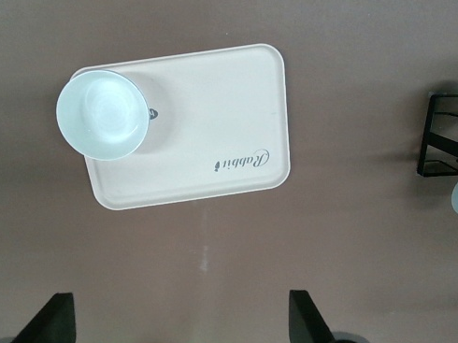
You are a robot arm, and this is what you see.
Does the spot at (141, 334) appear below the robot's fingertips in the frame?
yes
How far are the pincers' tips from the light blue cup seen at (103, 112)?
about 39.3 cm
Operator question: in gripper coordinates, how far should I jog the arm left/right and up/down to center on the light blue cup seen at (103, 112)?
left by 13.6 cm / up by 10.0 cm
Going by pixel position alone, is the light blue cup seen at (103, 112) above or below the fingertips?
above
